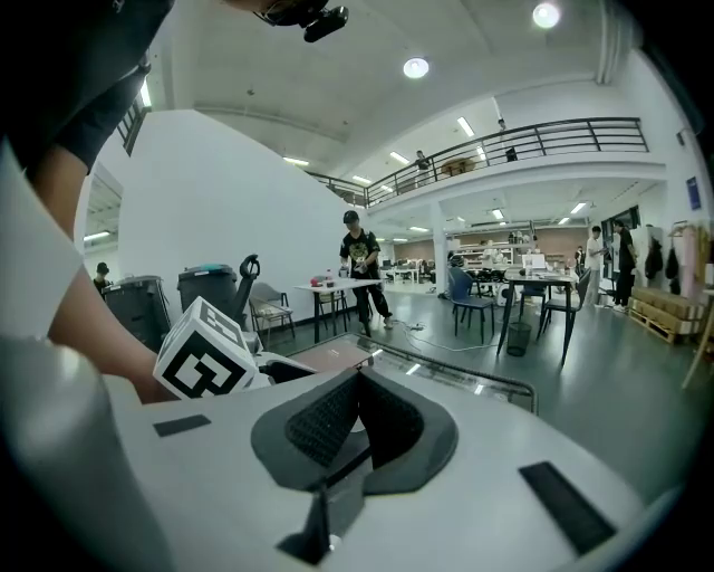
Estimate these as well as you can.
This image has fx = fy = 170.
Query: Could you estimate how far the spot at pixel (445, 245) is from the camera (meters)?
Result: I'd estimate 3.65 meters.
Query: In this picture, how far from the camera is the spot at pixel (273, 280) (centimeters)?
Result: Looks like 224 centimeters.
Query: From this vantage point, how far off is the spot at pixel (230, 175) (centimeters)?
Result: Its depth is about 171 centimeters.
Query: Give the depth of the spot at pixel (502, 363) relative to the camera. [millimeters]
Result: The spot at pixel (502, 363) sits about 1152 millimeters away.
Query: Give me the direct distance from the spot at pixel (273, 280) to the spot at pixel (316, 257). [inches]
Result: Approximately 32 inches.
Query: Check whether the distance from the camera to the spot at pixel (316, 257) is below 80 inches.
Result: No
